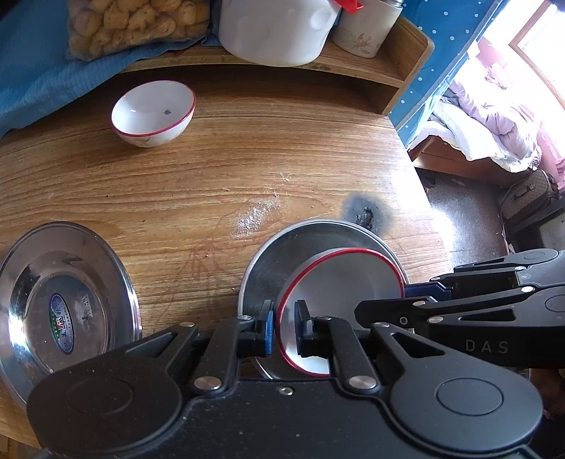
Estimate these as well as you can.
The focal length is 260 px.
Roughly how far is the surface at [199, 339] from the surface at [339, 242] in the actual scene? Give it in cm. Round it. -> 12 cm
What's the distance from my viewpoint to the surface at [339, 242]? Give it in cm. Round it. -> 17 cm
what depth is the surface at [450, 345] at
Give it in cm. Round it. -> 9 cm
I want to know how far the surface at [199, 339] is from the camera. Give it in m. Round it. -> 0.09 m
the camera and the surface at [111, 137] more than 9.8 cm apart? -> Yes
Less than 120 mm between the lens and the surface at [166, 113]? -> No
